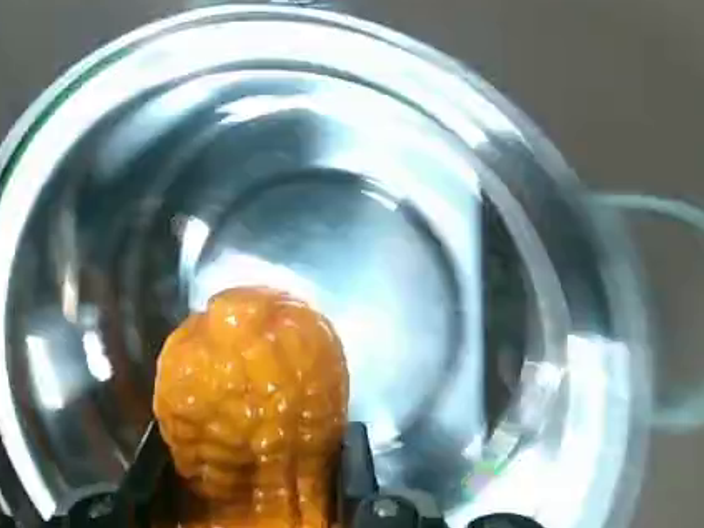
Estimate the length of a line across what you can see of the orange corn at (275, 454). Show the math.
Real size ≈ 3.3 cm
Endpoints: (172, 454), (335, 454)
Size in the image = 335 − 172 = 163 px
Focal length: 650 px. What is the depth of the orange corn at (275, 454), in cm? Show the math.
Distance from the camera = focal length × real size ÷ size in the image = 650 × 3.3 ÷ 163 = 13.2 cm
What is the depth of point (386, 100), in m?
0.243
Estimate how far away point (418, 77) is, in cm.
20.3
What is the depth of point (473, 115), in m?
0.205
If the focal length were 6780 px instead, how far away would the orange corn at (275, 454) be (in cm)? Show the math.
Distance from the camera = focal length × real size ÷ size in the image = 6780 × 3.3 ÷ 163 = 137.3 cm
